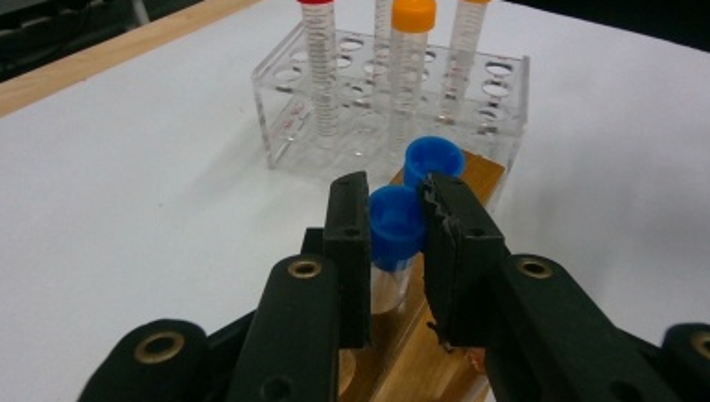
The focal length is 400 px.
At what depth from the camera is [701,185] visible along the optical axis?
274mm

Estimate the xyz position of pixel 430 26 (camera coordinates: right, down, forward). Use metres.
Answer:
(0.036, -0.082, 0.186)

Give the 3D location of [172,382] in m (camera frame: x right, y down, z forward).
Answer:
(-0.024, 0.024, 0.052)

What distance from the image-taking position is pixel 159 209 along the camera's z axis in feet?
0.843

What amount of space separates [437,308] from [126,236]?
0.222m

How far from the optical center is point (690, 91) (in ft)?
1.157

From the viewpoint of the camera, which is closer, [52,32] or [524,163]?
[524,163]

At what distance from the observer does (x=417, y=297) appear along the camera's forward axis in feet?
0.347

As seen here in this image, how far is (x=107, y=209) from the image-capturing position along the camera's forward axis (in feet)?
0.841

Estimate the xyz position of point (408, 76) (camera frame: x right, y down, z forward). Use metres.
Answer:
(0.029, -0.067, 0.214)

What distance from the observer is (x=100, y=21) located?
5.935 feet

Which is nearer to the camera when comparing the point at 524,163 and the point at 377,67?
the point at 377,67

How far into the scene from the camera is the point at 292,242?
240 mm

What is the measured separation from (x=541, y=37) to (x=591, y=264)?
28.8cm

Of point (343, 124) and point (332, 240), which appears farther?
point (343, 124)

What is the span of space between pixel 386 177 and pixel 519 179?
94 millimetres

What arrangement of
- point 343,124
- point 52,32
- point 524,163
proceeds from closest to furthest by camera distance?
point 343,124, point 524,163, point 52,32

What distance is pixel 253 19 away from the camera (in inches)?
17.66

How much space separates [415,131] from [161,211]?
0.547 ft

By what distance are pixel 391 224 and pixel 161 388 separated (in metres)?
0.055

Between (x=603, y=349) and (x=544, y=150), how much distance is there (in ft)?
0.907

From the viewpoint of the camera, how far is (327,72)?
0.222m

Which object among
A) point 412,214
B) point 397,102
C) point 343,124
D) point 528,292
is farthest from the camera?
point 343,124
